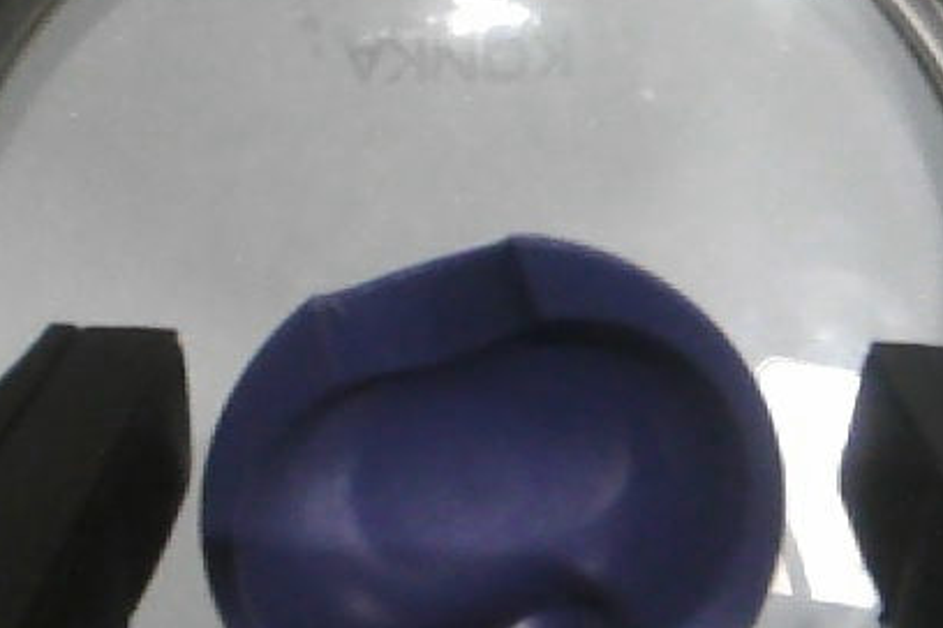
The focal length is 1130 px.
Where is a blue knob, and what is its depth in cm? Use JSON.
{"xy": [498, 495], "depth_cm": 12.1}
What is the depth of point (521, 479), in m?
0.121
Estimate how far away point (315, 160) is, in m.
0.173
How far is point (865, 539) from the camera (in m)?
0.101
